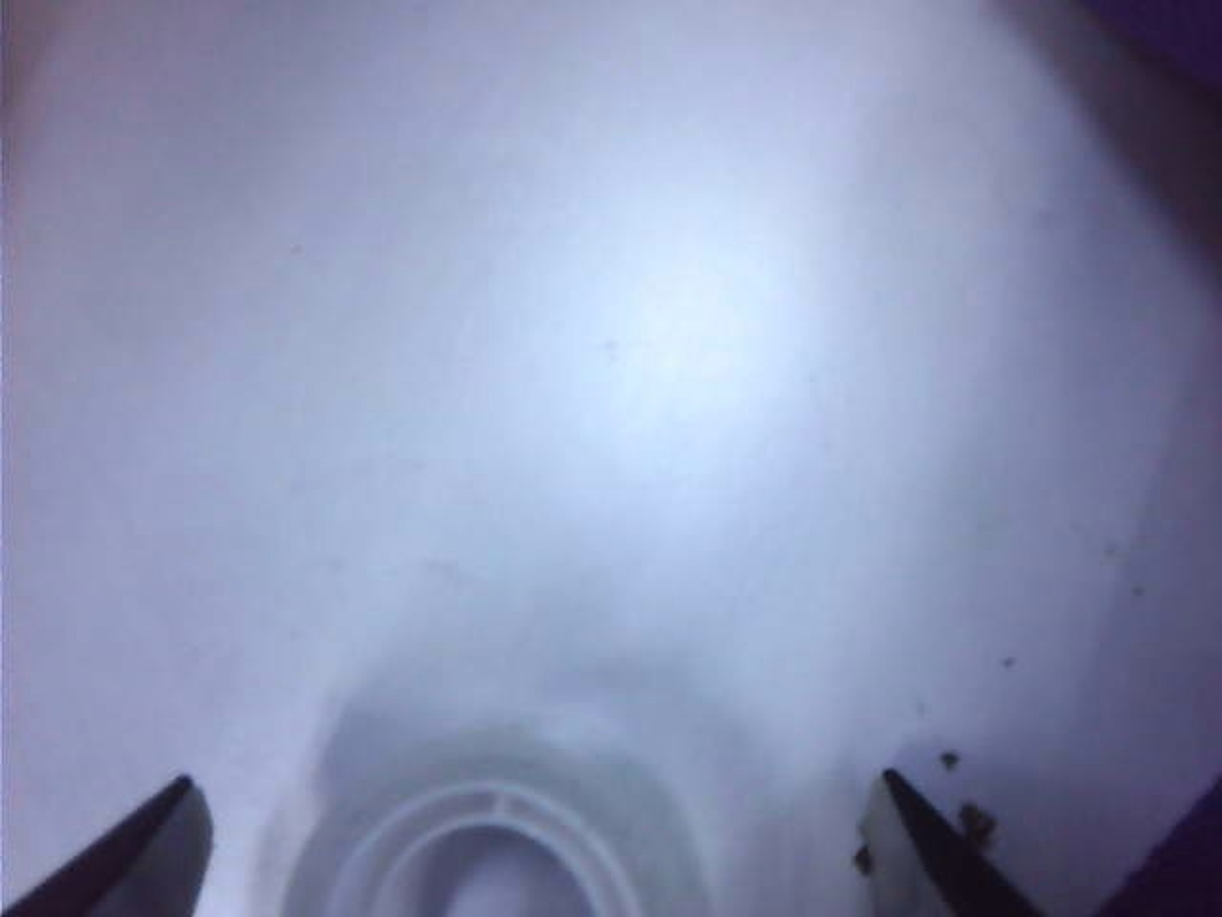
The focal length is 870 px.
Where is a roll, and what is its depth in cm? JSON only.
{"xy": [501, 841], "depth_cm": 10.6}
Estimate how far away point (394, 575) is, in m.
0.114
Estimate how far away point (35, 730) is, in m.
0.119
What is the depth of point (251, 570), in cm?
11.8
